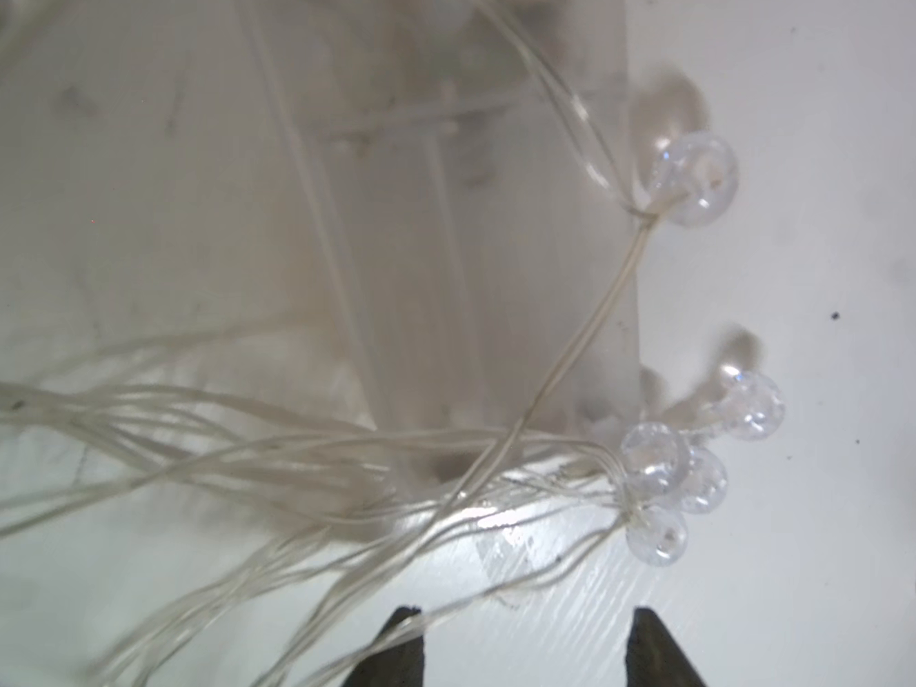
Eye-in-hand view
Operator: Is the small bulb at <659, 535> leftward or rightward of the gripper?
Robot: right
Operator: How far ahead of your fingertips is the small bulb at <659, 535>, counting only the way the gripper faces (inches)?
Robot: 1.6
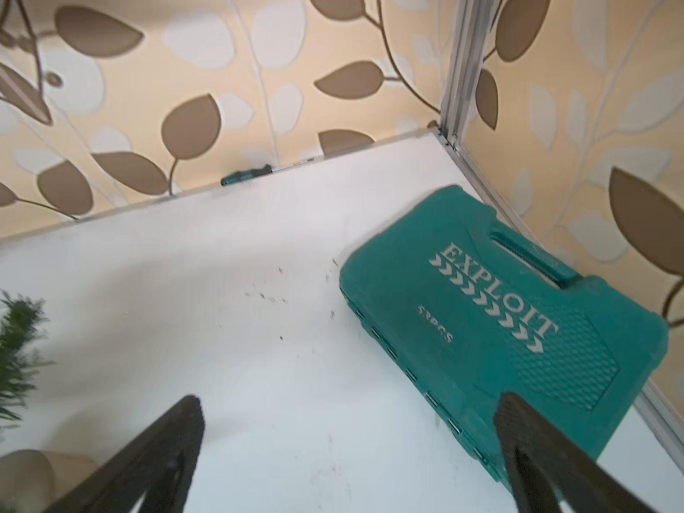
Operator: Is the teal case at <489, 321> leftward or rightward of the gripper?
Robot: right
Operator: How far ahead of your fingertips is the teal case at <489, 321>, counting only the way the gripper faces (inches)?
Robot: 5.9
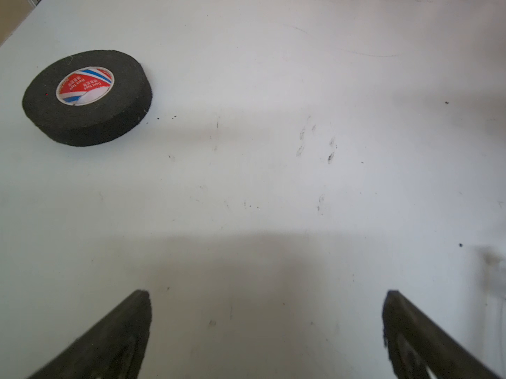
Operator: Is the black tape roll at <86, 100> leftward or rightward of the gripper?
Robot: left
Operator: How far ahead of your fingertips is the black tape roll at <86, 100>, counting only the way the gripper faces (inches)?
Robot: 4.8
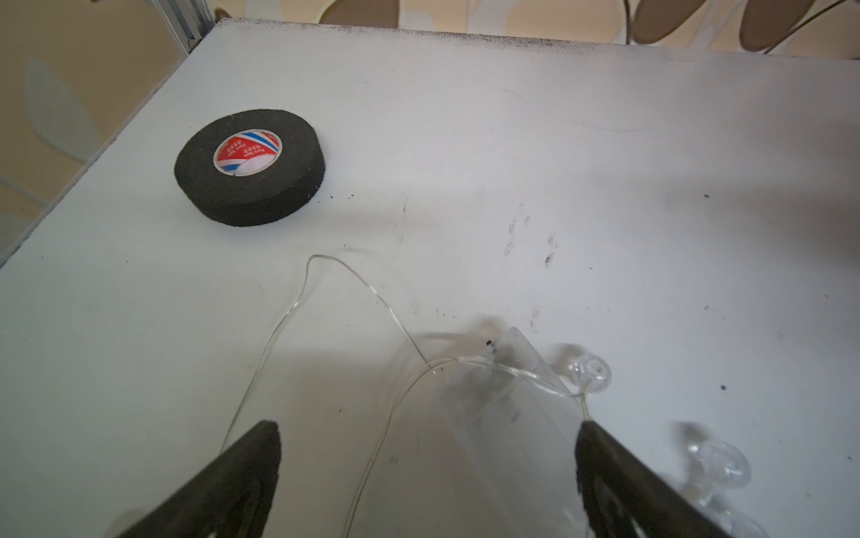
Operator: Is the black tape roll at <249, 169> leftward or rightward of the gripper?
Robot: left
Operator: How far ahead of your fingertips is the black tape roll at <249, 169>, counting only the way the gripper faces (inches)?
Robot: 5.2
